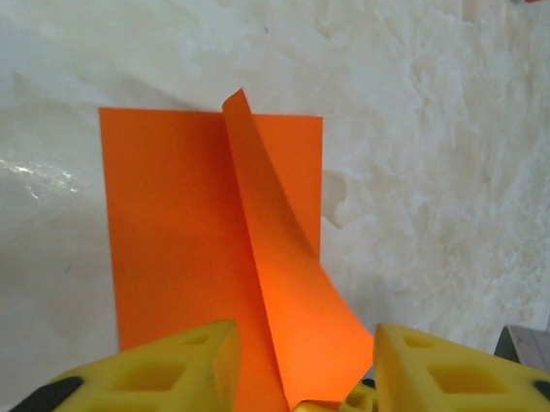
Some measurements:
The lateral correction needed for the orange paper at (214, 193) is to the left.
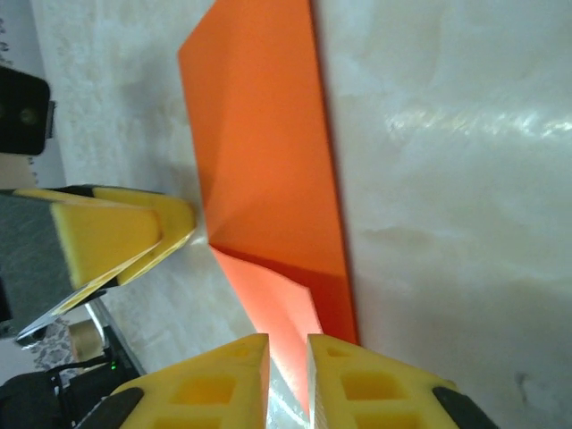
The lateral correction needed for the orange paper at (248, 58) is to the left.
